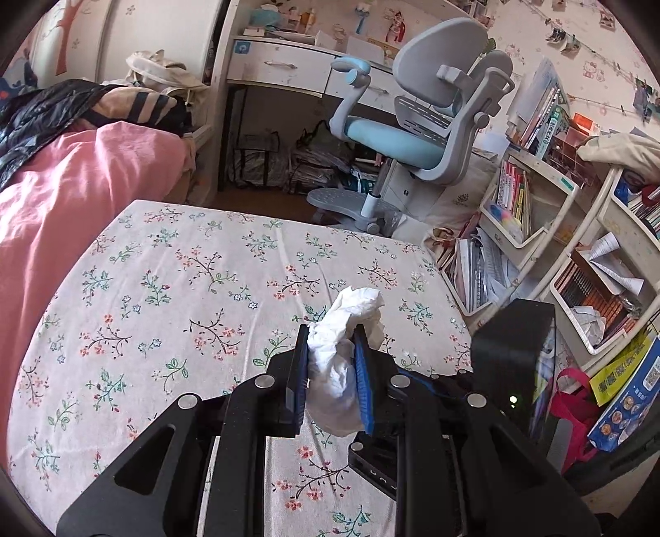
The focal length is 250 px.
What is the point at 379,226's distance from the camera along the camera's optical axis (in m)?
0.966

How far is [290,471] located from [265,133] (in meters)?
1.614

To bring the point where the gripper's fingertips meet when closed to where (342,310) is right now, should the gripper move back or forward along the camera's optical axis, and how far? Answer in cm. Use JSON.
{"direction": "back", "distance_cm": 1.9}

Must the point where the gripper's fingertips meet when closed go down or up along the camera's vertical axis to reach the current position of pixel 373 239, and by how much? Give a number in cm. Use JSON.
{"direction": "up", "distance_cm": 7.8}

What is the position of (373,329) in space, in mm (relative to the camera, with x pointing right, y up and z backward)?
(22, -30, -121)

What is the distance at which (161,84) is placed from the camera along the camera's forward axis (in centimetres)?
54.7

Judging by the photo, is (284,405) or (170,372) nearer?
(284,405)

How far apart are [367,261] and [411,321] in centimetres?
10.5

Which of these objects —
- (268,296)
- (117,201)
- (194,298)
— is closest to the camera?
(194,298)

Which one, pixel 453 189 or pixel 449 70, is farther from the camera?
pixel 453 189

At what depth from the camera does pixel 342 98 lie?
35.41 inches

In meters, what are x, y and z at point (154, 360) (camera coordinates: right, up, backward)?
(-0.147, -0.078, -0.169)

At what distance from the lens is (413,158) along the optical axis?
0.604 meters

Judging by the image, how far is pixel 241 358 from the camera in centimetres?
20.1

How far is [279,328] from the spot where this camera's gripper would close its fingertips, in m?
0.117

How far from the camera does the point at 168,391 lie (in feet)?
0.509

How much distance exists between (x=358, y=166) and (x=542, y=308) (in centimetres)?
145.8

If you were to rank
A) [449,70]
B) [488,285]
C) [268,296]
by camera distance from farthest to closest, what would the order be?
[488,285]
[449,70]
[268,296]

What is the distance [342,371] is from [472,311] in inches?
34.22

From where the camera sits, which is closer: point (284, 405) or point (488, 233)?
point (284, 405)

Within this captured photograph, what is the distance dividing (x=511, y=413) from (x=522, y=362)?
0.021m

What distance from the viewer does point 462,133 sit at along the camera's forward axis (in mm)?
524

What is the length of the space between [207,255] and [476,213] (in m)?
0.921

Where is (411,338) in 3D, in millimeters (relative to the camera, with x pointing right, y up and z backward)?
(92, -78, -264)

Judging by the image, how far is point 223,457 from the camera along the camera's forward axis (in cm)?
4.6

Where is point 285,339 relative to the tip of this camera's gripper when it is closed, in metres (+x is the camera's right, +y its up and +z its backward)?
(-0.039, -0.031, -0.097)

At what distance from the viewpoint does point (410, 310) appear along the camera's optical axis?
0.297m
